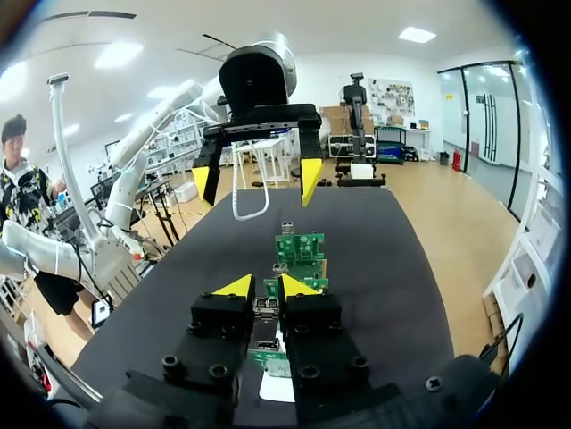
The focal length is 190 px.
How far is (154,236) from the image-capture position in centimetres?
216.3

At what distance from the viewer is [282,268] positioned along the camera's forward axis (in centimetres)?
17.3

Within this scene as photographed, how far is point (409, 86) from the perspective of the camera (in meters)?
2.862

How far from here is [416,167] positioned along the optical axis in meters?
2.918

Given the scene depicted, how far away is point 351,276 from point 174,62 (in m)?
4.200

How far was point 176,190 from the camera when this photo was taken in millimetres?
3124

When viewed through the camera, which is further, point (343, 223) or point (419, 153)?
point (419, 153)

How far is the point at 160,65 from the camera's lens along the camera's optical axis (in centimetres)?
235.5

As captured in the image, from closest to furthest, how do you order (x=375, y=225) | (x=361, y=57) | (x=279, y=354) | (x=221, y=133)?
(x=279, y=354) → (x=221, y=133) → (x=375, y=225) → (x=361, y=57)

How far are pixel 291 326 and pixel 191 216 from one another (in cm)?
270.8

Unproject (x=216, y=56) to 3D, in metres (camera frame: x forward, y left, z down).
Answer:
(2.834, 1.168, -3.121)

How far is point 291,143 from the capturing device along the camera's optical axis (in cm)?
391.3

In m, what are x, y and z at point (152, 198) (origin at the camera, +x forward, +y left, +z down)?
(1.520, 1.140, -0.086)

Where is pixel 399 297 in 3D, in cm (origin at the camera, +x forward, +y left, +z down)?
(25.9, -23.1, 16.3)

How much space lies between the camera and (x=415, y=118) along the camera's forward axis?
3.184 m

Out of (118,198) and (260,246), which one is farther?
(118,198)

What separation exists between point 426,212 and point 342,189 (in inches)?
70.83

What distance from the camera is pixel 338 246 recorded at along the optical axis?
1.384 feet

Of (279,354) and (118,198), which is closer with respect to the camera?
(279,354)

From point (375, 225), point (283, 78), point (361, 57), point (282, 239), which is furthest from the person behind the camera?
point (361, 57)

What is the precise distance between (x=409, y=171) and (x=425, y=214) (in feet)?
5.274

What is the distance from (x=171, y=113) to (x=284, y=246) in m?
0.666

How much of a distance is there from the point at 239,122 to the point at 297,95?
14.672ft
